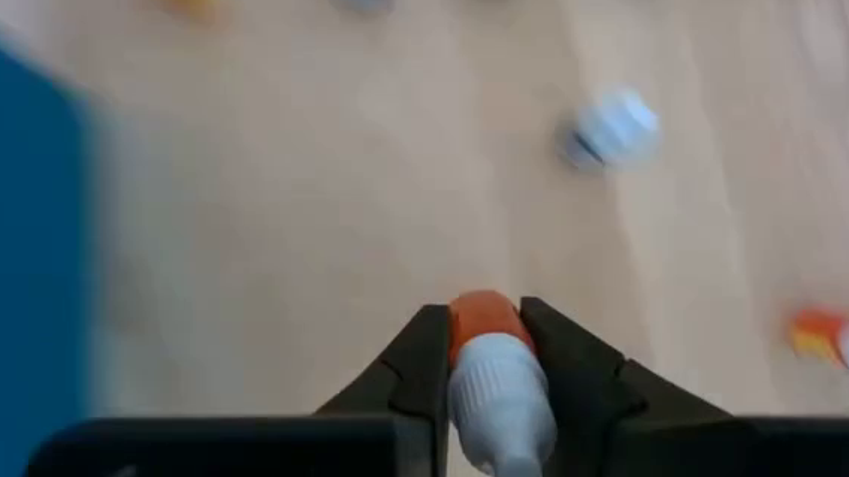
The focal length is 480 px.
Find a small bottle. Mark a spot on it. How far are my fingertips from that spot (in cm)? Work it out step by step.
Where the fingertips would meet: pixel (484, 317), depth ≈ 10.9 cm
Small bottle: pixel (612, 136), depth ≈ 16.3 cm
Ahead = object depth - fingertip depth = 16.3 - 10.9 = 5.4 cm
Right of the fingertips ≈ 4.8 cm
Down from the fingertips ≈ -5.2 cm
Straight-line distance = √(ahead² + right² + down²) = √(5.4² + 4.8² + (-5.2)²) = 8.9 cm
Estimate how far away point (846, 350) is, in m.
0.176
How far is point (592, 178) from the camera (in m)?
0.198
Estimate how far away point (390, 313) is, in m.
0.193
